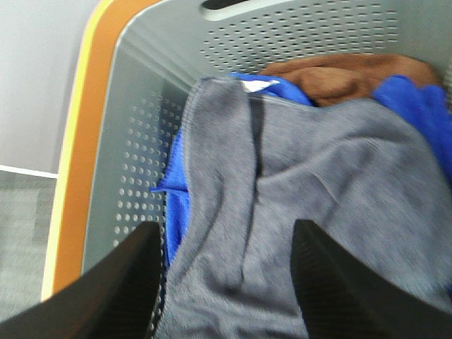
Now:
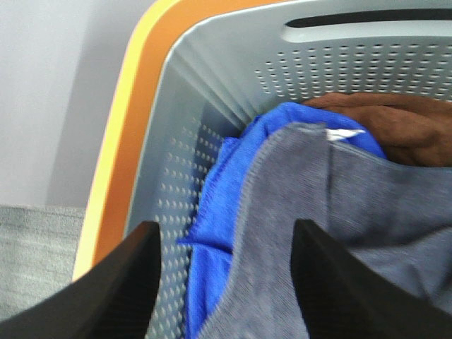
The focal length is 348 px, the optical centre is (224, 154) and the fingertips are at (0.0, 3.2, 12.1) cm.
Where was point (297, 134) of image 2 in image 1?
[214, 85]
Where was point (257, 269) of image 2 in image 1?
[205, 198]
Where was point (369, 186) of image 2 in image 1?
[293, 127]
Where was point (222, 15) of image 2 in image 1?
[152, 6]
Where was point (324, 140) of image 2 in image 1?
[241, 90]
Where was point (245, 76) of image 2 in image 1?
[194, 57]
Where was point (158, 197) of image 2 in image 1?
[124, 152]
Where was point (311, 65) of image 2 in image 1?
[241, 39]
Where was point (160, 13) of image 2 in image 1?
[101, 11]
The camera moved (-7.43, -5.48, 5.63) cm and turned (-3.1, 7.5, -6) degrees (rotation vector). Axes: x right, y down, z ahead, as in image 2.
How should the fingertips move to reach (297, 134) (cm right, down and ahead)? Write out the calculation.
Match in image 1: (214, 85)
Lens distortion: small
With the camera's turn undone = (214, 85) rotated by (3.1, -7.5, 6) degrees = (176, 61)
Shift in x = 176 - 297 = -121 px
Pixels from centre = 176 - 224 = -48 px
Depth = (focal length * move right - pixels from centre * move ahead) / shift = (348 * (-7.43) - (-48) * 5.63) / (-121) = (-2585.64 - (-270.24)) / (-121) = -2315.4 / (-121) = 19.1 cm
Right of the camera = (x - centre x) * depth / focal length = (297 - 224) * 19.1 / 348 = 4.0 cm
Down from the camera = (y - centre y) * depth / focal length = (134 - 154) * 19.1 / 348 = -1.1 cm
Offset = (right, down, depth) - fingertips = (4.0, -1.1, 19.1) - (0.0, 3.2, 12.1) = (4.0, -4.3, 7.0) cm
Would the fingertips close on that exact spot? no
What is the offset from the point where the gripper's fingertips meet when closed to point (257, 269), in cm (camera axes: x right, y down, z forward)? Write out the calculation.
Match in image 1: (205, 198)
Lens distortion: small
With the camera's turn undone = (205, 198) rotated by (3.1, -7.5, 6) degrees = (155, 175)
Shift in x = 155 - 257 = -102 px
Pixels from centre = 155 - 224 = -69 px
Depth = (focal length * move right - pixels from centre * move ahead) / shift = (348 * (-7.43) - (-69) * 5.63) / (-102) = (-2585.64 - (-388.47)) / (-102) = -2197.17 / (-102) = 21.5 cm
Right of the camera = (x - centre x) * depth / focal length = (257 - 224) * 21.5 / 348 = 2.0 cm
Down from the camera = (y - centre y) * depth / focal length = (269 - 154) * 21.5 / 348 = 7.1 cm
Offset = (right, down, depth) - fingertips = (2.0, 7.1, 21.5) - (0.0, 3.2, 12.1) = (2.0, 3.9, 9.4) cm
Would the fingertips close on that exact spot? no
